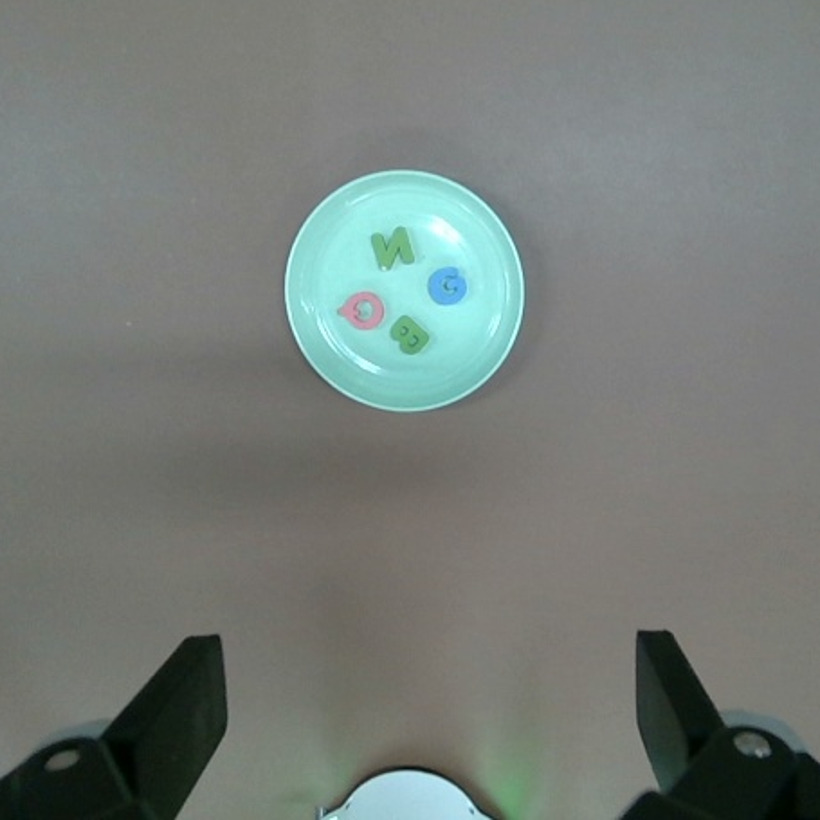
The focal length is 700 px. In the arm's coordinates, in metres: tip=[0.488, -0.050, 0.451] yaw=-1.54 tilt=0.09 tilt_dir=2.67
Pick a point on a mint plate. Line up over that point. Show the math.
Mint plate: at (478, 343)
Going straight down, the gripper lands at: (480, 361)
Error right in the image ≈ -0.002 m
Error up in the image ≈ 0.015 m
Image right, in the arm's axes = (cos(yaw), sin(yaw)) = (cos(-1.54), sin(-1.54)) = (0.031, -1.000)
Image up, in the arm's axes = (-sin(yaw), cos(yaw)) = (1.000, 0.031)
Move = error right × image right + error up × image up = -0.002 × (0.031, -1.000) + 0.015 × (1.000, 0.031) = (0.015, 0.002) m
Target = tip + move = (0.488, -0.050) + (0.015, 0.002) = (0.503, -0.048) m
Distance to move = √(0.015² + 0.002²) = 0.015 m
Lined up to begin with (within 0.02 m)? 0.015 < 0.02, so yes
